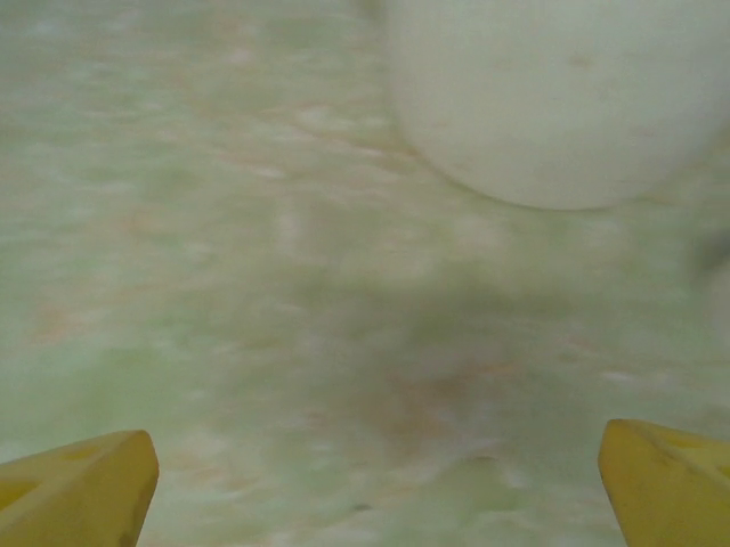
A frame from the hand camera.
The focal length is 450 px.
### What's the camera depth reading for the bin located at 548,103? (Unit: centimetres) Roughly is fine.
21 centimeters

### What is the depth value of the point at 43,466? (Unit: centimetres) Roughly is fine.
7 centimeters

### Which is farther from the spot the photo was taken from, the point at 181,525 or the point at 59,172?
The point at 59,172

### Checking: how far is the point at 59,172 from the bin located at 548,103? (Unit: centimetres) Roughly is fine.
31 centimeters

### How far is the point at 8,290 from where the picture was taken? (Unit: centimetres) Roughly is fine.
26 centimeters

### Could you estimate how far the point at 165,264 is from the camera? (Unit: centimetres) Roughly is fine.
27 centimeters

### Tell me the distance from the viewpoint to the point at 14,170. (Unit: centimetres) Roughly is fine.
30 centimeters

